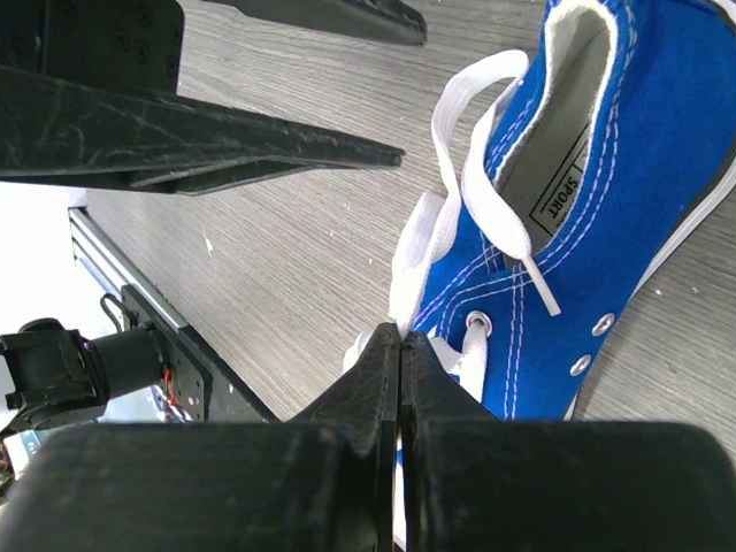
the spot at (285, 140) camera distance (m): 0.128
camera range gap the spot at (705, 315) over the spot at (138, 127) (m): 0.042
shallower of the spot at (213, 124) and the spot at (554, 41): spot at (554, 41)
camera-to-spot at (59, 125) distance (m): 0.105
